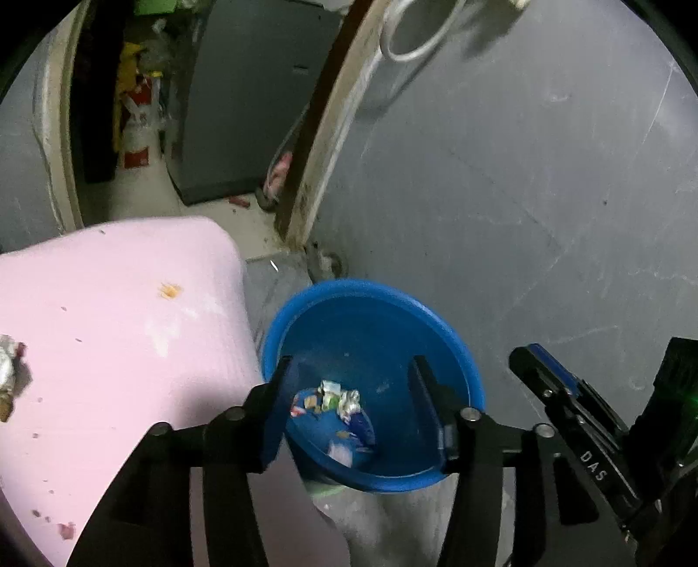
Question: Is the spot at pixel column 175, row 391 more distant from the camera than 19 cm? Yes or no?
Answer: No.

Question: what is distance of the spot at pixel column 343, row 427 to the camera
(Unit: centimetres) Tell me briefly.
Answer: The depth is 46.0 cm.

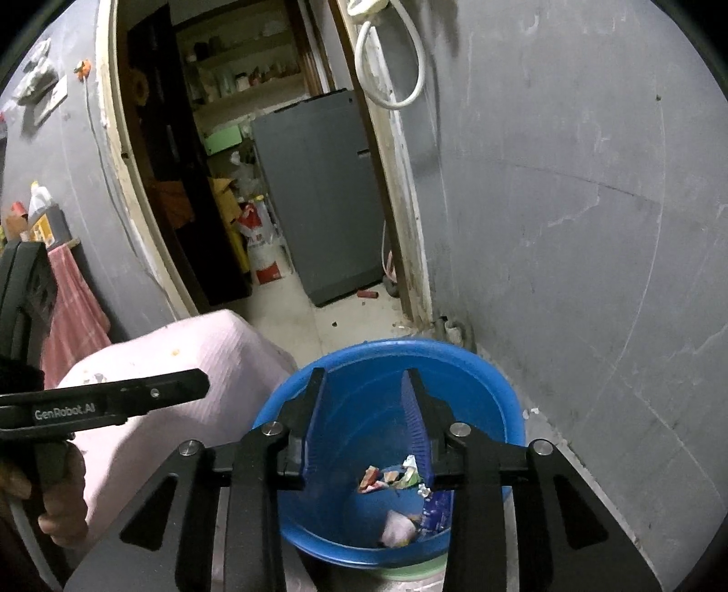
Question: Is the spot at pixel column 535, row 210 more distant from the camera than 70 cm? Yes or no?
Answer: No.

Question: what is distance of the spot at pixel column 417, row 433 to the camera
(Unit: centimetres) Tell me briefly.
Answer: The depth is 8.9 cm.

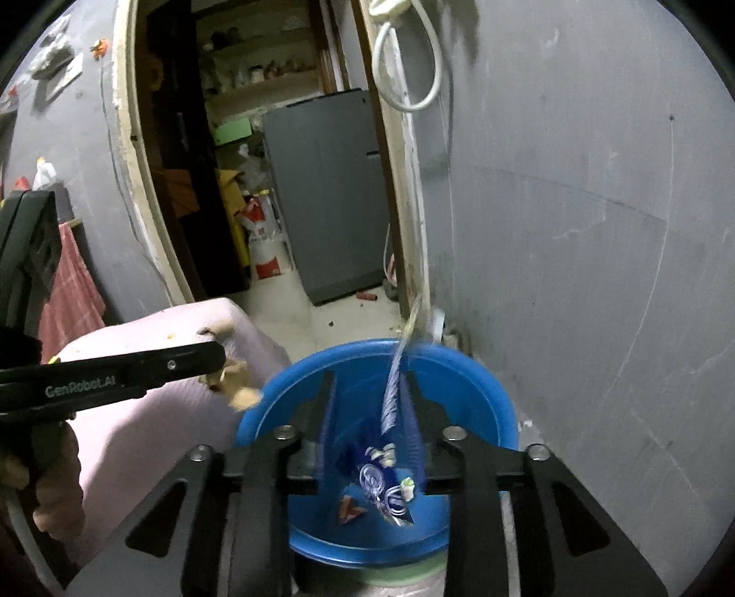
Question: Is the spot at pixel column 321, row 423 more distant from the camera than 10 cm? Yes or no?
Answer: No.

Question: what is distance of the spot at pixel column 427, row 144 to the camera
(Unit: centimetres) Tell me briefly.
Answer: The depth is 65.8 cm.

